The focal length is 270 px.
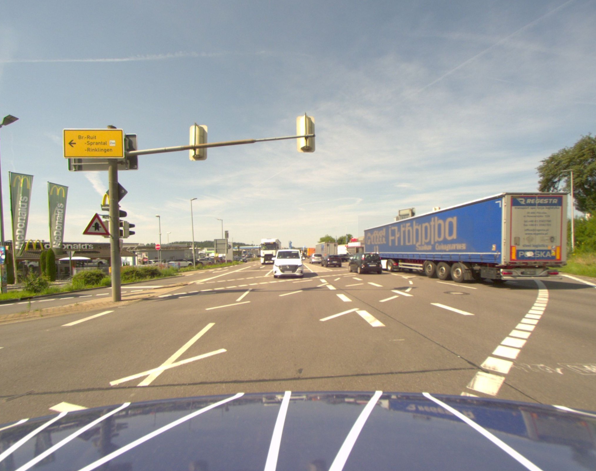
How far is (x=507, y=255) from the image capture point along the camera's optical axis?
10.9 m

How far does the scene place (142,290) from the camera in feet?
44.7

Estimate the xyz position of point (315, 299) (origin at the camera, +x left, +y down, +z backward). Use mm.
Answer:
(-623, 2356, -9741)

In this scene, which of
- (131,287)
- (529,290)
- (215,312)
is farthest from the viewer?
(131,287)

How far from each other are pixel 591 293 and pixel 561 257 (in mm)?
2607

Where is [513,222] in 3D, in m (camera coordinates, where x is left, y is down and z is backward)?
(-8.28, -0.45, -10.75)

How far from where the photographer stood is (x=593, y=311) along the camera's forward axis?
305 inches

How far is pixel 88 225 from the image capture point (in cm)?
858

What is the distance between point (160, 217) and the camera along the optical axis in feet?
125

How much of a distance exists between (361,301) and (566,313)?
213 inches

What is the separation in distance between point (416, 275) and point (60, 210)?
3167cm

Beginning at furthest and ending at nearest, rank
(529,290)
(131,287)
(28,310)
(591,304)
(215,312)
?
(131,287)
(529,290)
(28,310)
(591,304)
(215,312)

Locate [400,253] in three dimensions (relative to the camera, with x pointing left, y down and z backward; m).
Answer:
(-7.59, 1.38, -20.26)

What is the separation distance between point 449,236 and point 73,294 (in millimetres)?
20147

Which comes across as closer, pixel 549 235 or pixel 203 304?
pixel 203 304

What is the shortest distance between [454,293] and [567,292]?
4613mm

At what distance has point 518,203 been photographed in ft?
34.2

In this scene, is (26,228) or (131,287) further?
(26,228)

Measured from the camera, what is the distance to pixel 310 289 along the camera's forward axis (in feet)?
40.8

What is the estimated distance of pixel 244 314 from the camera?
24.2 ft

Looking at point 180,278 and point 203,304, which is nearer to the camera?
point 203,304

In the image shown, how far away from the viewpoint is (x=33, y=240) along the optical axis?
93.0 ft

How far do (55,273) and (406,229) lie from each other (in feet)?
90.8
